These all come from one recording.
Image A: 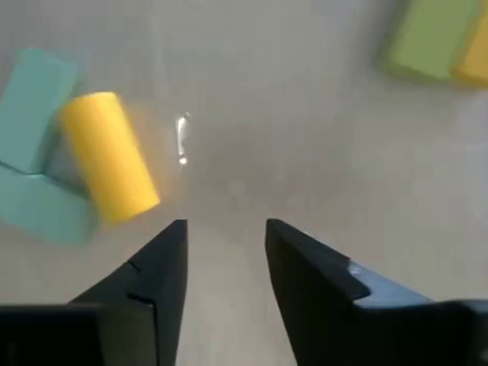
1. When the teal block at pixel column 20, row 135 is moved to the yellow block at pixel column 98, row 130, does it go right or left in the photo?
right
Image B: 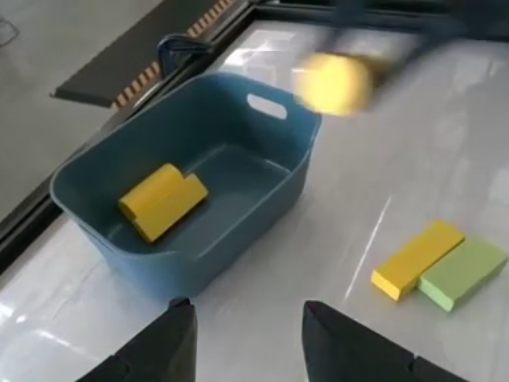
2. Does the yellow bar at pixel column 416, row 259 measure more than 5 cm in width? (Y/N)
N
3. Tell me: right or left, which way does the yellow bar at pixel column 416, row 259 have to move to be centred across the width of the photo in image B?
left
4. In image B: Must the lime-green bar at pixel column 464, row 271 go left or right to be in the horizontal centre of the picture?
left
